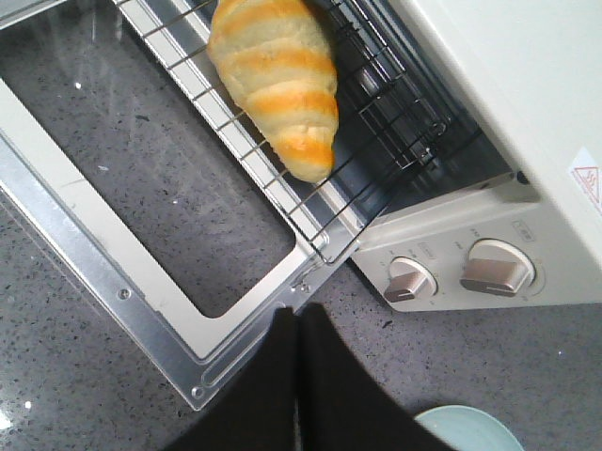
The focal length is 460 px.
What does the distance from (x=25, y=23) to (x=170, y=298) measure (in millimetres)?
197

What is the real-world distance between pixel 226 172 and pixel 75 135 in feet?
0.347

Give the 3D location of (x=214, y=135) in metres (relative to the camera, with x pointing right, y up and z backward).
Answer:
(-0.070, 0.063, -0.361)

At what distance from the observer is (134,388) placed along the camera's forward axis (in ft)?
0.975

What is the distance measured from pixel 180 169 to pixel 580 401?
1.551 ft

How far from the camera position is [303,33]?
267 mm

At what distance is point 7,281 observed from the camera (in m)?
0.277

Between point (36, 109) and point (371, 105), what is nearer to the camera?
point (36, 109)

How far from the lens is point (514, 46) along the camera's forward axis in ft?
0.739

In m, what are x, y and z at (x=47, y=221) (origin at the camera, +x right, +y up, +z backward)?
(-0.145, -0.003, -0.262)

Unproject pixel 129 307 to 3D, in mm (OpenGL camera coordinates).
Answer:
(-104, -55, -274)

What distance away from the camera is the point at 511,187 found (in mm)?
241

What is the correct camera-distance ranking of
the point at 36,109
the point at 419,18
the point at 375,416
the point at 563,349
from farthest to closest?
the point at 563,349 → the point at 36,109 → the point at 419,18 → the point at 375,416

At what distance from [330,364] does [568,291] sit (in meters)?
0.208

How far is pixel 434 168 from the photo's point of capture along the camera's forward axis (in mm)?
363

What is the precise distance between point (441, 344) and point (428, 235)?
17.7 centimetres

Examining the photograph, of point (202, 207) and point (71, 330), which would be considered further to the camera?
point (202, 207)

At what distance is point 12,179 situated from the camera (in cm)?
25.9

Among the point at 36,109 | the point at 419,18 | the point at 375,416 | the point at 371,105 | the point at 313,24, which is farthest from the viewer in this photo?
the point at 371,105

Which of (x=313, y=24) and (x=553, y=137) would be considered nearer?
(x=553, y=137)

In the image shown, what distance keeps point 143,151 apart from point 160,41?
82 mm

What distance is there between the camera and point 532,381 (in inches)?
18.29

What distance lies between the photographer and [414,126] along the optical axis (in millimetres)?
370
